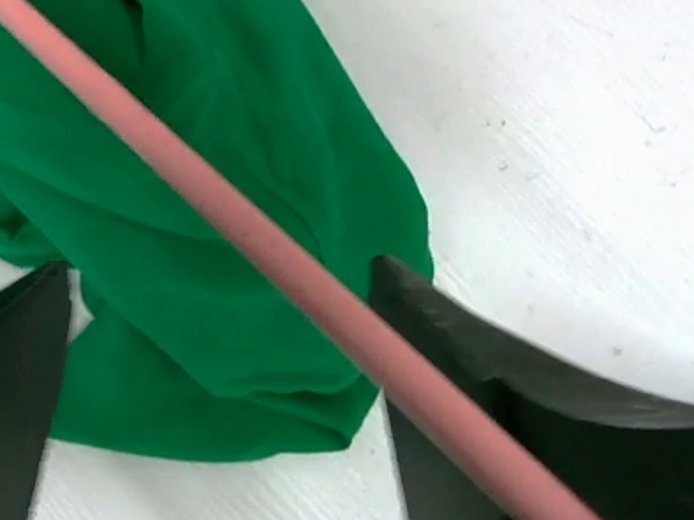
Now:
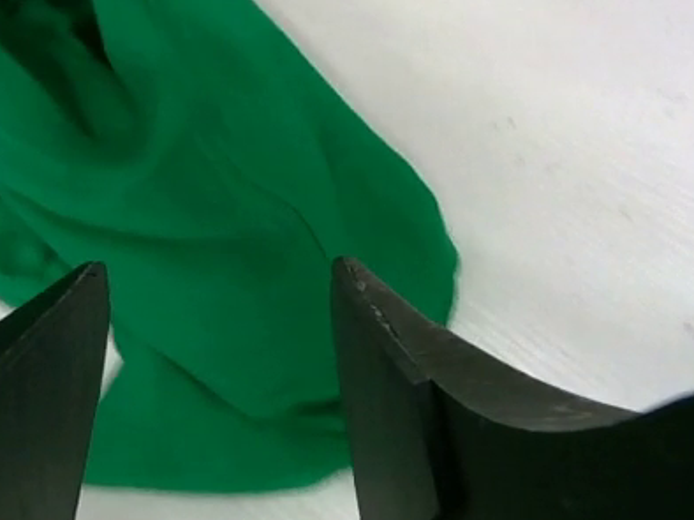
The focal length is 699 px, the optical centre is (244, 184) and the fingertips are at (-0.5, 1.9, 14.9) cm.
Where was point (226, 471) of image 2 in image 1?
[180, 439]
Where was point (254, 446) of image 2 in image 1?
[210, 419]
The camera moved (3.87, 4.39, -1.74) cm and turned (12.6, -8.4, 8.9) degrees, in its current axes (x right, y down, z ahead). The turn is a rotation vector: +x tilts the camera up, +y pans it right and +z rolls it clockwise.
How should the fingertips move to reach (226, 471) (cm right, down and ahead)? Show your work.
Match in image 1: (180, 439)
Lens distortion: small
Without the rotation = (180, 439) rotated by (-12.6, 8.4, -8.9) degrees = (339, 632)
Shift in y = 632 − 471 = 161 px
Pixels from centre = 632 − 184 = 448 px
Depth = (focal length × move down − pixels from centre × move ahead) / shift = (699 × 4.39 − 448 × (-1.74)) / 161 = (3068.61 − (-779.52)) / 161 = 3848.13 / 161 = 23.9 cm
Right of the camera = (x − centre x) × depth / focal length = (226 − 244) × 23.9 / 699 = -0.6 cm
Down from the camera = (y − centre y) × depth / focal length = (471 − 184) × 23.9 / 699 = 9.8 cm
From the fingertips = (right, down, depth) − fingertips = (-0.6, 9.8, 23.9) − (-0.5, 1.9, 14.9) = (-0.1, 7.9, 9.0) cm
Is that point where the fingertips would close? no
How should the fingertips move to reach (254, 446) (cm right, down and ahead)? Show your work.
Match in image 1: (210, 419)
Lens distortion: small
Without the rotation = (210, 419) rotated by (-12.6, 8.4, -8.9) degrees = (369, 604)
Shift in y = 604 − 446 = 158 px
Pixels from centre = 604 − 184 = 420 px
Depth = (focal length × move down − pixels from centre × move ahead) / shift = (699 × 4.39 − 420 × (-1.74)) / 158 = (3068.61 − (-730.8)) / 158 = 3799.41 / 158 = 24.0 cm
Right of the camera = (x − centre x) × depth / focal length = (254 − 244) × 24.0 / 699 = 0.3 cm
Down from the camera = (y − centre y) × depth / focal length = (446 − 184) × 24.0 / 699 = 9.0 cm
From the fingertips = (right, down, depth) − fingertips = (0.3, 9.0, 24.0) − (-0.5, 1.9, 14.9) = (0.8, 7.1, 9.1) cm
Is that point where the fingertips would close? no
